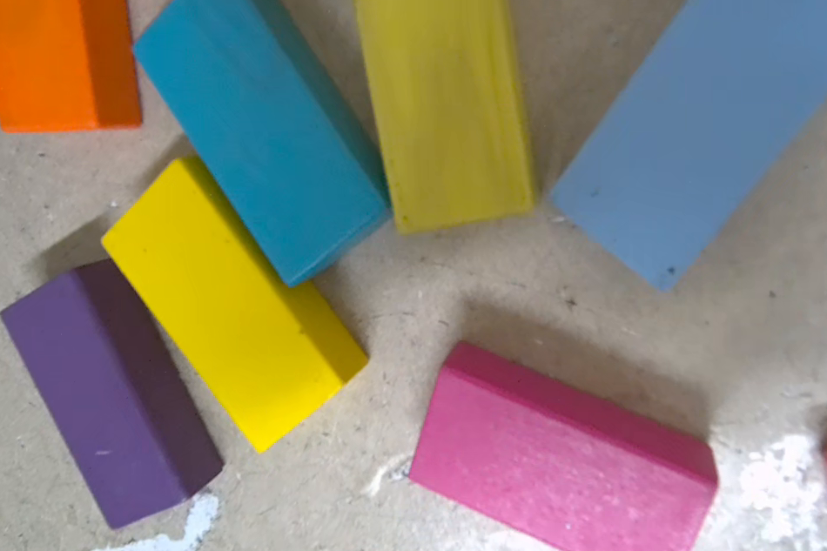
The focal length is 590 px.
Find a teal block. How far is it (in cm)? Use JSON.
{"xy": [262, 121], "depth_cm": 12.3}
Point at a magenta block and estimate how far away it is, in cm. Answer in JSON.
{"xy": [559, 466], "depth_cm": 12.2}
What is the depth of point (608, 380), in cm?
13.3
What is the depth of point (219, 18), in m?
0.12
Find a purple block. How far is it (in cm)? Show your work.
Location: (105, 394)
Edge pixels: (56, 277), (174, 506)
Apparent span = sqrt((174 - 56)^2 + (506 - 277)^2) = 258 px
Physical span ≈ 6.0 cm
Depth = focal length * physical span / apparent span = 590 * 6.0 / 258 = 13.7 cm
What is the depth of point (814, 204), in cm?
11.6
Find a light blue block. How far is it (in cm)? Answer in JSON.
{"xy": [729, 94], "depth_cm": 10.3}
